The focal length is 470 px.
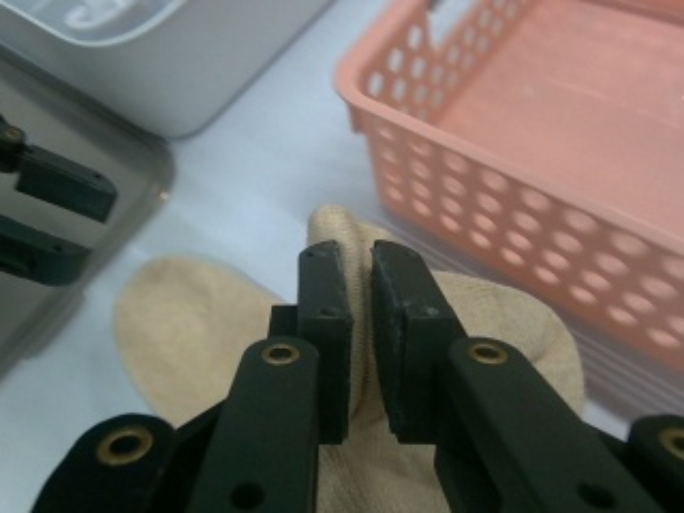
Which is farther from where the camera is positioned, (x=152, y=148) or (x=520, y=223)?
(x=152, y=148)

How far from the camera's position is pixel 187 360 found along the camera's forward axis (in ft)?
0.701

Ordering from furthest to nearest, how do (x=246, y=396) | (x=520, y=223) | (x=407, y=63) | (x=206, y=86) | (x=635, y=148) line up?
1. (x=206, y=86)
2. (x=635, y=148)
3. (x=407, y=63)
4. (x=520, y=223)
5. (x=246, y=396)

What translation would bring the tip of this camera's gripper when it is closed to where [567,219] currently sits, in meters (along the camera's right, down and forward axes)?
(0.070, -0.019, 0.041)

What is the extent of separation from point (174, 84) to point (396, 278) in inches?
8.52

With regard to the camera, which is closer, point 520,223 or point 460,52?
point 520,223

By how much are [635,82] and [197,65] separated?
0.237m

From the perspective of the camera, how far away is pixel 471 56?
0.251m

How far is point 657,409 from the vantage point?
187 mm

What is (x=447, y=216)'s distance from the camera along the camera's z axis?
20.4cm

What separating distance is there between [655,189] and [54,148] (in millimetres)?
346

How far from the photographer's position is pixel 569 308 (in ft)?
0.668

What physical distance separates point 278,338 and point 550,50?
0.272 metres

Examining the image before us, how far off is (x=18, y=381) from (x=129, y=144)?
150 millimetres

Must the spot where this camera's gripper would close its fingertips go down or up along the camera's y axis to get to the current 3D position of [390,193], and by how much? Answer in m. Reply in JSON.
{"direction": "up", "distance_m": 0.036}

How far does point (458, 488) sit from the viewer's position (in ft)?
0.225

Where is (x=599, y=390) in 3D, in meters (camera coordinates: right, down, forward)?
(0.104, 0.054, 0.192)

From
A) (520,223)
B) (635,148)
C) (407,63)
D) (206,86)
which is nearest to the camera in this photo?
(520,223)

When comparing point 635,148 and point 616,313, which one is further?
point 635,148

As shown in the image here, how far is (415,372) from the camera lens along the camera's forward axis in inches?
2.99

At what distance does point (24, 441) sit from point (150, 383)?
0.070 m

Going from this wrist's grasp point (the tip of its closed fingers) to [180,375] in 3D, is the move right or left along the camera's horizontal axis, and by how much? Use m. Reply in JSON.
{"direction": "left", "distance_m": 0.077}

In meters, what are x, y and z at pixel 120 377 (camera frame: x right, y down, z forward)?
(-0.109, 0.059, 0.222)

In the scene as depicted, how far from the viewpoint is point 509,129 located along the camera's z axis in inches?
9.96

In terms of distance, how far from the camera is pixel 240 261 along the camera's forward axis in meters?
0.241

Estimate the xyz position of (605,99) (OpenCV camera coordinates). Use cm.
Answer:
(14.0, -8.4, 25.3)

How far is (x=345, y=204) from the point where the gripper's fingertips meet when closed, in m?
0.140
